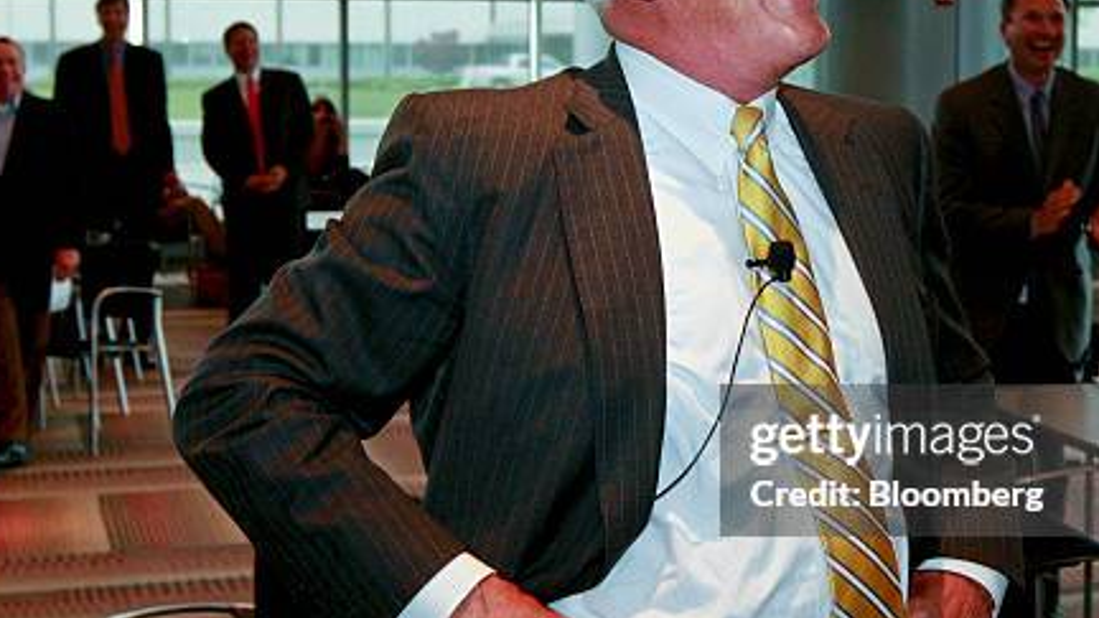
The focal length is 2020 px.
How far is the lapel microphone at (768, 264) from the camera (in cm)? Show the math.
Opposite edges: (745, 261), (797, 261)
True size across the line of sight ≈ 4.8 cm
Apparent size = 797 − 745 = 52 px
Distance = focal length × true size / apparent size = 2020 × 4.8 / 52 = 186.5 cm
